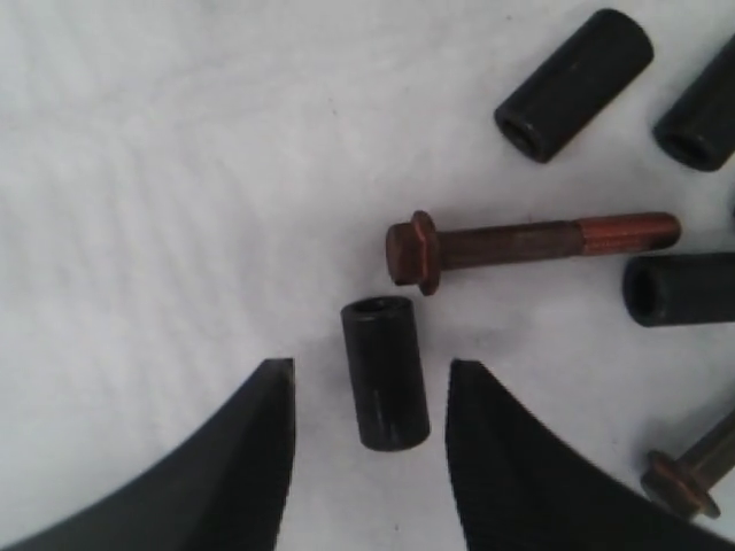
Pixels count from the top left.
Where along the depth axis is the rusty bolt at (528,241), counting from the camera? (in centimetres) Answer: roughly 12.9 cm
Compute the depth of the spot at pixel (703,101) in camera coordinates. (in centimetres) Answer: roughly 12.7 cm
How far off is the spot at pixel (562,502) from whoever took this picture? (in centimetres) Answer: roughly 6.9 cm
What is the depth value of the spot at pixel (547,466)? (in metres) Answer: roughly 0.078 m
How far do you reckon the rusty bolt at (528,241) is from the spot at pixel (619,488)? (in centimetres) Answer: roughly 6.5 cm
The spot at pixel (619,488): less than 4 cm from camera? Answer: no
